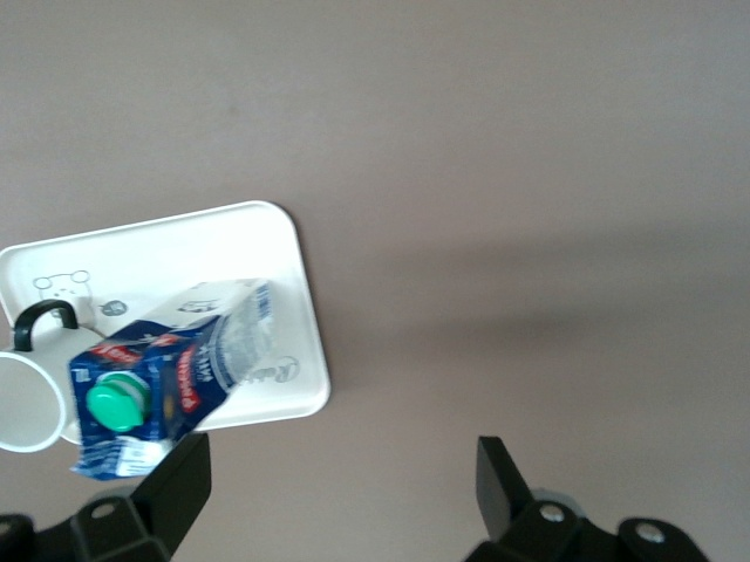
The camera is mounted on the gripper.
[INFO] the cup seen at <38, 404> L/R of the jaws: left
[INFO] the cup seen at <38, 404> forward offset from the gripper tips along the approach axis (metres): 0.28
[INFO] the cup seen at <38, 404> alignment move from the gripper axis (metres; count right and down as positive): -0.33, 0.09
